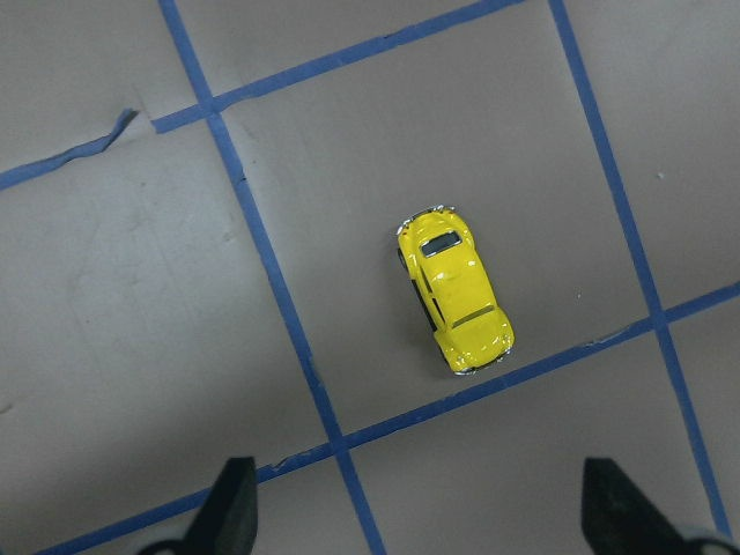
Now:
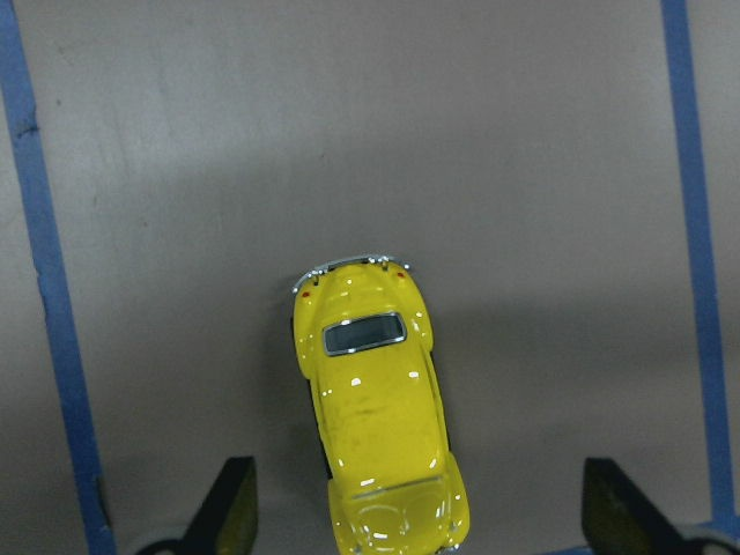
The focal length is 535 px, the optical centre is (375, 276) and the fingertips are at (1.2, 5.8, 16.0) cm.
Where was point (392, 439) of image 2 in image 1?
[464, 294]
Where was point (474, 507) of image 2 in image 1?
[515, 329]
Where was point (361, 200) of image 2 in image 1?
[420, 179]
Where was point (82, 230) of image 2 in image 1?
[278, 228]
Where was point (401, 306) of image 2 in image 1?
[455, 227]
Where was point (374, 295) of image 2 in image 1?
[440, 225]
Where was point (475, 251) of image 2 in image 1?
[487, 192]
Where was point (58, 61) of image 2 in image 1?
[250, 140]
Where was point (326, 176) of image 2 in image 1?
[400, 170]
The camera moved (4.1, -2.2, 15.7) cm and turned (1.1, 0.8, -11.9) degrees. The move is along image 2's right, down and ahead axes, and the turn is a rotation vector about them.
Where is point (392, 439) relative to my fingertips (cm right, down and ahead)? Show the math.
In image 1: (464, 294)
Lens distortion: small
With the camera's turn undone = (464, 294) rotated by (-1.1, -0.8, 11.9) degrees = (450, 321)
Parallax in y = 321 - 439 = -118 px
Pixels from centre = 321 - 276 = 45 px
Depth = (focal length * move down - pixels from centre * move ahead) / parallax = (535 * (-2.2) - 45 * 15.7) / (-118) = (-1177 - 706.5) / (-118) = -1883.5 / (-118) = 16.0 cm
Right of the camera = (x - centre x) * depth / focal length = (392 - 375) * 16.0 / 535 = 0.5 cm
Down from the camera = (y - centre y) * depth / focal length = (439 - 276) * 16.0 / 535 = 4.9 cm
Offset = (right, down, depth) - fingertips = (0.5, 4.9, 16.0) - (1.2, 5.8, 16.0) = (-0.7, -0.9, 0.0) cm
Between the fingers? yes
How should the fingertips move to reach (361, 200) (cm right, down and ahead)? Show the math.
In image 1: (420, 179)
Lens distortion: small
With the camera's turn undone = (420, 179) rotated by (-1.1, -0.8, 11.9) degrees = (430, 200)
Parallax in x = 430 - 361 = 69 px
Pixels from centre = 430 - 375 = 55 px
Depth = (focal length * move right - pixels from centre * move ahead) / parallax = (535 * 4.1 - 55 * 15.7) / 69 = (2193.5 - 863.5) / 69 = 1330 / 69 = 19.3 cm
Right of the camera = (x - centre x) * depth / focal length = (361 - 375) * 19.3 / 535 = -0.5 cm
Down from the camera = (y - centre y) * depth / focal length = (200 - 276) * 19.3 / 535 = -2.7 cm
Offset = (right, down, depth) - fingertips = (-0.5, -2.7, 19.3) - (1.2, 5.8, 16.0) = (-1.7, -8.5, 3.3) cm
Between the fingers? no
